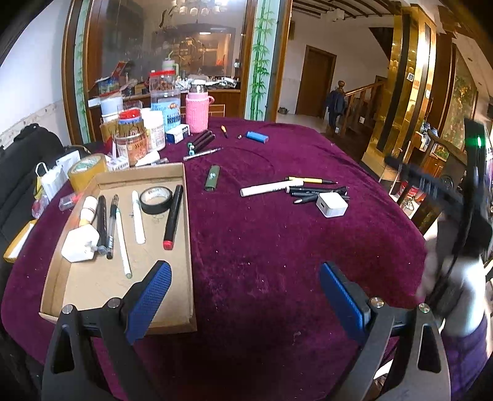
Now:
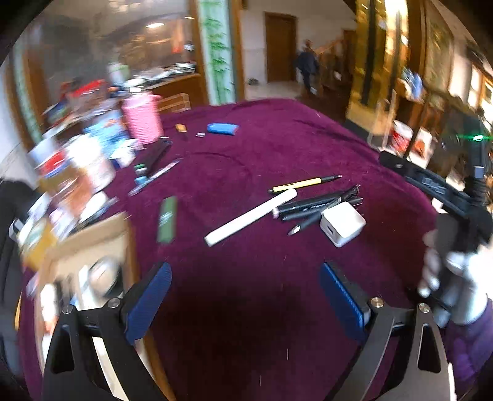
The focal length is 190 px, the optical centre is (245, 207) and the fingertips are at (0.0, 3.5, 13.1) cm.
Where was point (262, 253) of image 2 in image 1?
[275, 207]
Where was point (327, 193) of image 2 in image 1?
[324, 187]
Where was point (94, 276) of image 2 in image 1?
[147, 196]
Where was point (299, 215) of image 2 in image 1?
[303, 194]
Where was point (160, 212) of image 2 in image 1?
[207, 172]
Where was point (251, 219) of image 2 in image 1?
[271, 189]
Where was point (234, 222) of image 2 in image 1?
[259, 187]
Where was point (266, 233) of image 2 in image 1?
[279, 198]
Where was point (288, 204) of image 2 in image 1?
[296, 187]
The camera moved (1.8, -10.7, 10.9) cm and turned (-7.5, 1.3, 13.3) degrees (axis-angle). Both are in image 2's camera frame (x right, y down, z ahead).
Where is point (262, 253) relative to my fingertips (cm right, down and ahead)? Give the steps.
Match in image 1: (275, 207)
Lens distortion: small
Corrected for the turn = (275, 207) rotated by (7.5, -1.3, -13.3) degrees = (267, 176)
Parallax in y = 176 − 253 = -77 px
Pixels from centre = 176 − 207 = -31 px
Depth = (focal length × move down − pixels from centre × move ahead) ÷ parallax = (190 × (-10.7) − (-31) × 10.9) ÷ (-77) = (-2033 − (-337.9)) ÷ (-77) = -1695.1 ÷ (-77) = 22.0 cm
Right of the camera = (x − centre x) × depth ÷ focal length = (262 − 245) × 22.0 ÷ 190 = 2.0 cm
Down from the camera = (y − centre y) × depth ÷ focal length = (253 − 207) × 22.0 ÷ 190 = 5.3 cm
From the fingertips = (right, down, depth) − fingertips = (2.0, 5.3, 22.0) − (0.0, 3.5, 13.1) = (2.0, 1.8, 8.9) cm
If I closed now, would that point be between the fingertips? no
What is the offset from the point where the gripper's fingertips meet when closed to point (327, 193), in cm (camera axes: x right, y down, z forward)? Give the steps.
Match in image 1: (324, 187)
Lens distortion: small
Corrected for the turn = (324, 187) rotated by (7.5, -1.3, -13.3) degrees = (311, 144)
Parallax in y = 144 − 193 = -49 px
Pixels from centre = 144 − 207 = -63 px
Depth = (focal length × move down − pixels from centre × move ahead) ÷ parallax = (190 × (-10.7) − (-63) × 10.9) ÷ (-49) = (-2033 − (-686.7)) ÷ (-49) = -1346.3 ÷ (-49) = 27.5 cm
Right of the camera ≈ 12.7 cm
Down from the camera ≈ -2.2 cm
From the fingertips = (right, down, depth) − fingertips = (12.7, -2.2, 27.5) − (0.0, 3.5, 13.1) = (12.7, -5.7, 14.4) cm
If I closed now, would that point be between the fingertips? no
